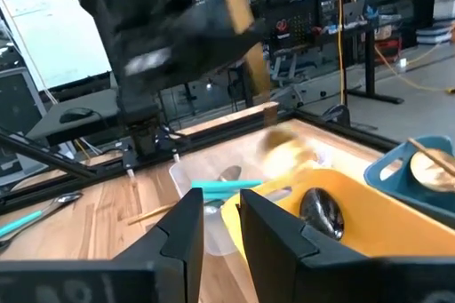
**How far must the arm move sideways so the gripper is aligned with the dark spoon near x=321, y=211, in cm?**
It's 12.3 cm to the right.

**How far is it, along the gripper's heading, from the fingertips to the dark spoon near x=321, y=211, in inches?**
That'd be 6.8 in.

